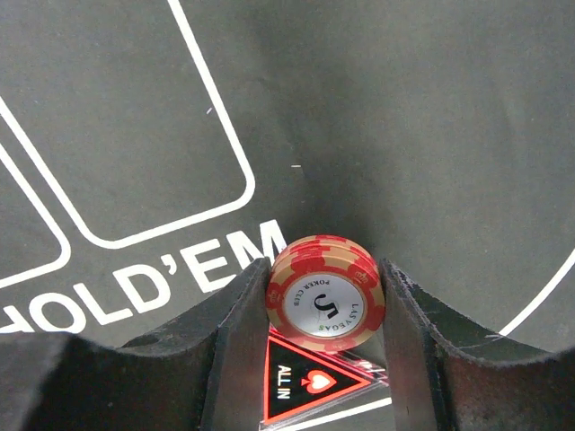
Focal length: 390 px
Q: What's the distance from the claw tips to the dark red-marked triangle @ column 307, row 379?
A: Around 59 mm
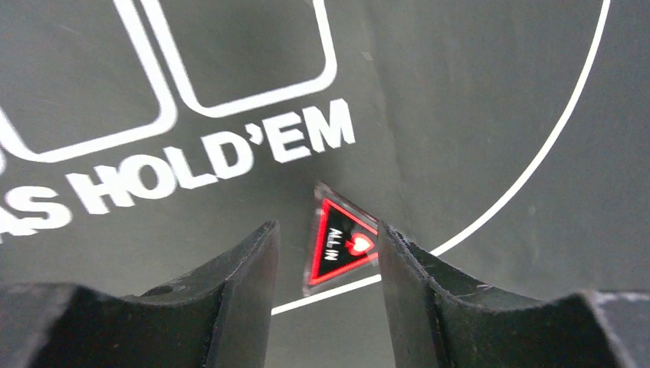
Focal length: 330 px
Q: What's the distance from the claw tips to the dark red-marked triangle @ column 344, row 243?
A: Around 46 mm
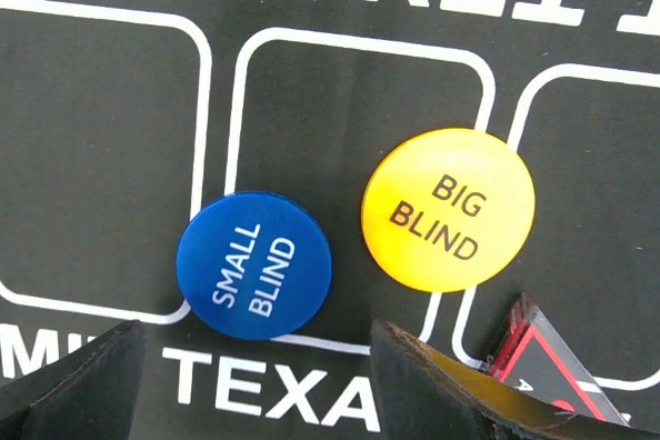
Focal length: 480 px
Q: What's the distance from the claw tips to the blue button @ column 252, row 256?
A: Around 31 mm
